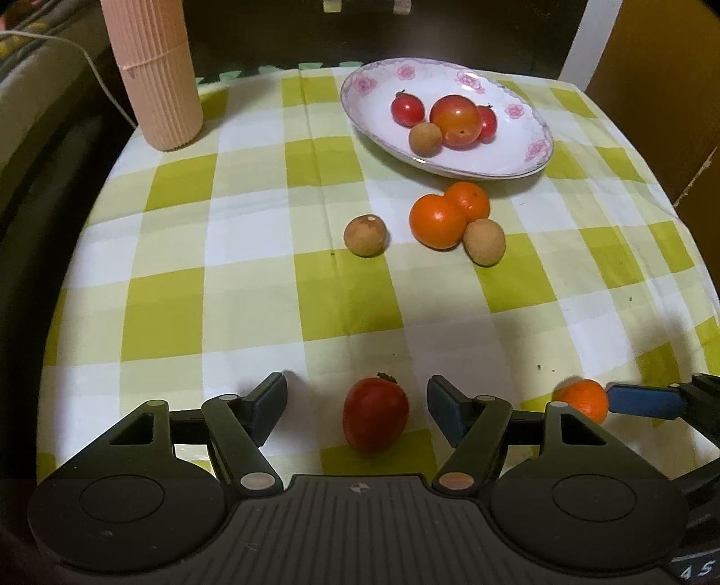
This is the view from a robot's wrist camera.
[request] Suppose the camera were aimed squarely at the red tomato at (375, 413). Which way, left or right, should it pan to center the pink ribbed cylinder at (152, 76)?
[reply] left
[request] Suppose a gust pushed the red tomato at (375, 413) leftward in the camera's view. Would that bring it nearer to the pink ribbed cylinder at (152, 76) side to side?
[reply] yes
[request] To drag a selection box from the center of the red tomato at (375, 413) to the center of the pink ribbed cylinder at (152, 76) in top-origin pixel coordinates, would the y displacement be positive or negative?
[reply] negative
